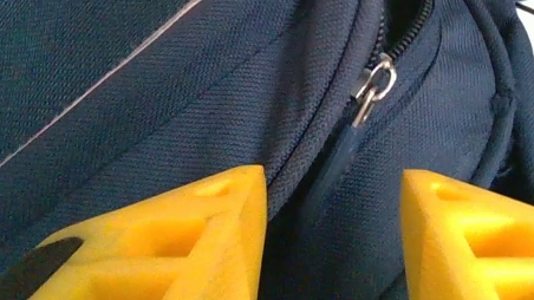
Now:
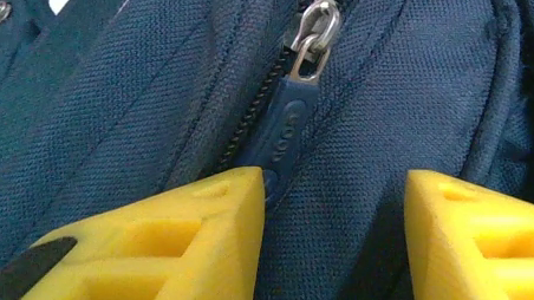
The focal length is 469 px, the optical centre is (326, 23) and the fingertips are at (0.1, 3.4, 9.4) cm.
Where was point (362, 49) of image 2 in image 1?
[392, 96]
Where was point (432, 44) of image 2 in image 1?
[446, 104]
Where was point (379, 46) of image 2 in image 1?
[406, 97]
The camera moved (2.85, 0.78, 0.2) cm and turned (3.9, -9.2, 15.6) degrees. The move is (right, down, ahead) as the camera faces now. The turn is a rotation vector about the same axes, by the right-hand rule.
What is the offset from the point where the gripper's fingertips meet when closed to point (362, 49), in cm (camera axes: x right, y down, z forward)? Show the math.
Same point in image 1: (392, 96)
Lens distortion: small
Without the rotation = (392, 96) rotated by (-3.9, 9.2, -15.6) degrees = (495, 100)
Parallax in x = 495 - 362 = 133 px
Pixels from centre = 495 - 326 = 169 px
Depth = (focal length * move right - pixels from centre * move ahead) / parallax = (469 * 2.85 - 169 * 0.2) / 133 = (1336.65 - 33.8) / 133 = 1302.85 / 133 = 9.8 cm
Right of the camera = (x - centre x) * depth / focal length = (362 - 326) * 9.8 / 469 = 0.8 cm
Down from the camera = (y - centre y) * depth / focal length = (49 - 23) * 9.8 / 469 = 0.5 cm
Offset = (right, down, depth) - fingertips = (0.8, 0.5, 9.8) - (0.1, 3.4, 9.4) = (0.7, -2.9, 0.4) cm
Between the fingers? no
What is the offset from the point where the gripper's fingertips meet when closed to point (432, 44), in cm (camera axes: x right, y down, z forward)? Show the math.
Same point in image 1: (446, 104)
Lens distortion: small
Without the rotation = (446, 104) rotated by (-3.9, 9.2, -15.6) degrees = (555, 94)
Parallax in x = 555 - 432 = 123 px
Pixels from centre = 555 - 326 = 229 px
Depth = (focal length * move right - pixels from centre * move ahead) / parallax = (469 * 2.85 - 229 * 0.2) / 123 = (1336.65 - 45.8) / 123 = 1290.85 / 123 = 10.5 cm
Right of the camera = (x - centre x) * depth / focal length = (432 - 326) * 10.5 / 469 = 2.4 cm
Down from the camera = (y - centre y) * depth / focal length = (44 - 23) * 10.5 / 469 = 0.5 cm
Offset = (right, down, depth) - fingertips = (2.4, 0.5, 10.5) - (0.1, 3.4, 9.4) = (2.3, -2.9, 1.1) cm
Between the fingers? no
